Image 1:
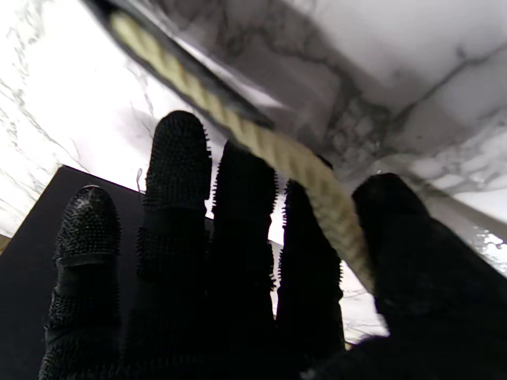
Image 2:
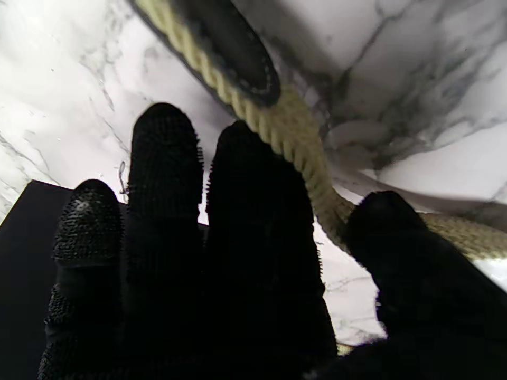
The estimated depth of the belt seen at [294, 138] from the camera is 81 mm.
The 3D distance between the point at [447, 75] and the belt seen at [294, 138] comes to 54 mm.
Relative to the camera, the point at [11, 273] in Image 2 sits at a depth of 137 mm.
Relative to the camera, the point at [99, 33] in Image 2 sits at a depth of 91 mm.
